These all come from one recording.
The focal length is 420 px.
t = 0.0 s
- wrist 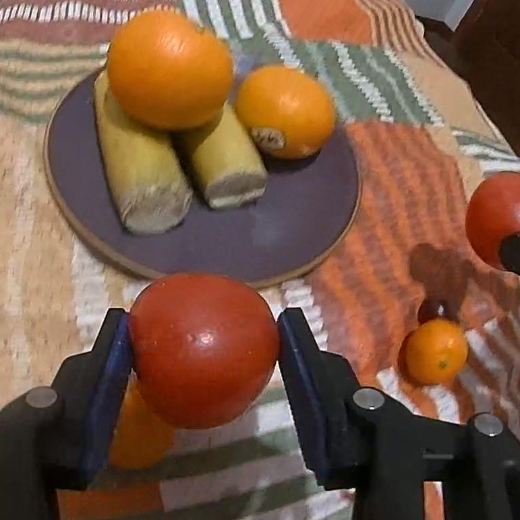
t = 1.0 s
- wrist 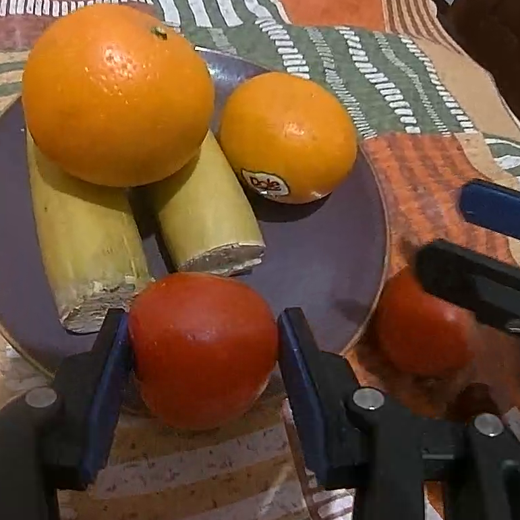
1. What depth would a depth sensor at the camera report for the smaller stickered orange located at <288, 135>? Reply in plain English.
That's 16.3 centimeters.
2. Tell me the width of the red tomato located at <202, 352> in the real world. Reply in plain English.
Around 3.9 centimeters, I'd say.
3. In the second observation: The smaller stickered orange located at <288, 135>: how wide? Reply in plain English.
6.1 centimeters, roughly.
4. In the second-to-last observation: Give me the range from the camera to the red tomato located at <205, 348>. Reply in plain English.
Estimated at 9.8 centimeters.
